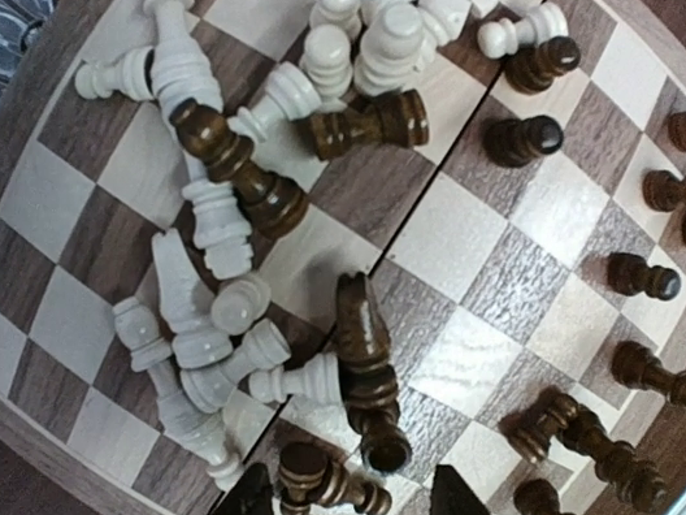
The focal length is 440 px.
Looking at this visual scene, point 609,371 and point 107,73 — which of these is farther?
point 609,371

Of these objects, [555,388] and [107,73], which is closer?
[107,73]

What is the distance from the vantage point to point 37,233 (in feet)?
0.402

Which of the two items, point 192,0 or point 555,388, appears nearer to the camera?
point 192,0

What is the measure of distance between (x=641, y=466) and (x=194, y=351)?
0.137 meters

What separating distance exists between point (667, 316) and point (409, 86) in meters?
0.135

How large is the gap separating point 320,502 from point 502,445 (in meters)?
0.068

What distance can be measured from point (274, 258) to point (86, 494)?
0.122 m

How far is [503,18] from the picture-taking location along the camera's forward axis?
11.5 cm

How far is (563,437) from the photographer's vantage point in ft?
0.450

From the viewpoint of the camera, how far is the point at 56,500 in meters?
0.160

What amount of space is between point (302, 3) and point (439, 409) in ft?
0.452

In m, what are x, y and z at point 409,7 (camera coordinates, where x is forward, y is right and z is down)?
(0.082, 0.014, -0.053)

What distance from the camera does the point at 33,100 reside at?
0.385 feet

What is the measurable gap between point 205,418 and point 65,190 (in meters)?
0.085

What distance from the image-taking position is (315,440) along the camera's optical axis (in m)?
0.136

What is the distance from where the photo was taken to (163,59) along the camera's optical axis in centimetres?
10.5

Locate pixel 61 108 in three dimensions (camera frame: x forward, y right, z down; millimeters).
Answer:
(119, -93, -49)

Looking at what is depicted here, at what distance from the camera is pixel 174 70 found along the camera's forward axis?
10.5 cm

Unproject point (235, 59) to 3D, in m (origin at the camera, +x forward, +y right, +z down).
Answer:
(0.121, -0.033, -0.060)

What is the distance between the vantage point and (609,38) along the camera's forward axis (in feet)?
0.415
